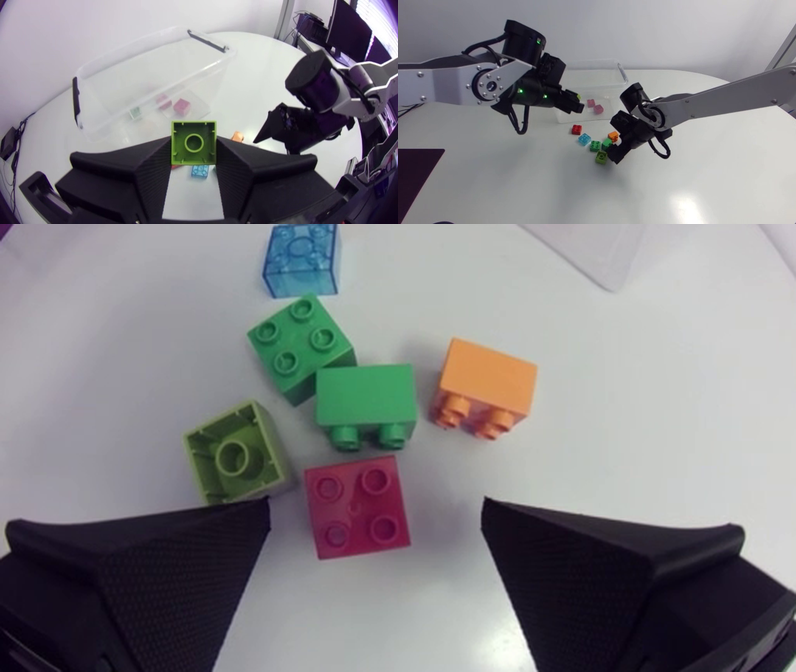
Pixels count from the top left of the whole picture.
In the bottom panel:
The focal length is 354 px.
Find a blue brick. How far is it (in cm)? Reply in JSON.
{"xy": [305, 257], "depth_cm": 13.9}
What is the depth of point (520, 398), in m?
0.109
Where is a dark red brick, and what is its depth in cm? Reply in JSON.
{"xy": [357, 505], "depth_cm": 11.3}
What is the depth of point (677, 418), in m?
0.137
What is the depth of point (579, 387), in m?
0.142
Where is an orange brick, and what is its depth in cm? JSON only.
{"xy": [487, 389], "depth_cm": 11.0}
